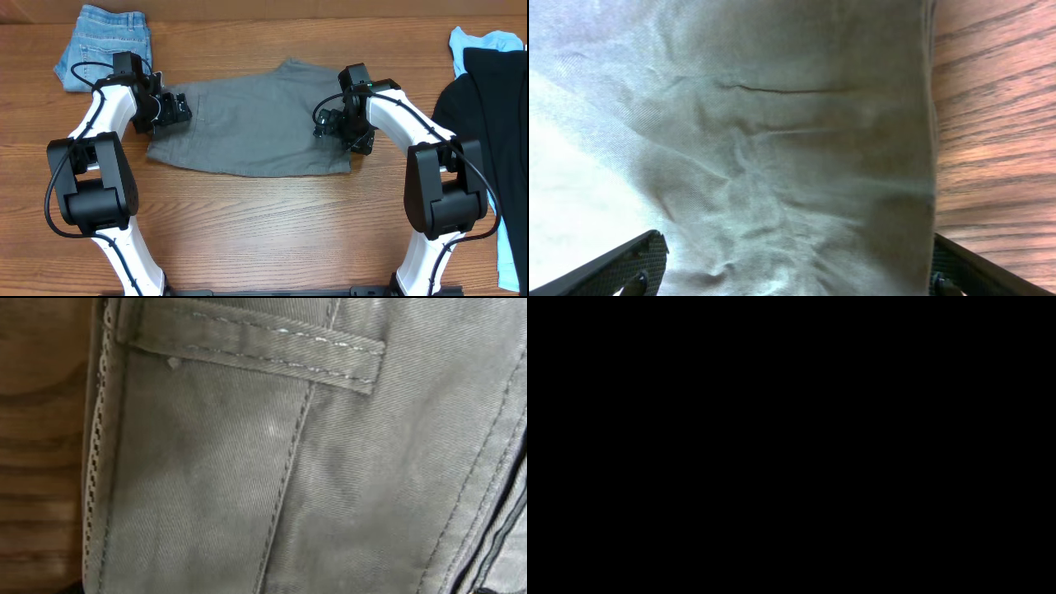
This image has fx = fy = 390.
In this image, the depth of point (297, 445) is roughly four inches.
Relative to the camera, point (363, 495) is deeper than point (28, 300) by one inch.
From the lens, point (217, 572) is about four inches away.
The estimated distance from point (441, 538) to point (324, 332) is three inches.
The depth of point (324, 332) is four inches.
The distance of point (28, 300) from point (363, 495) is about four inches.
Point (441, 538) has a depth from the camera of five inches.
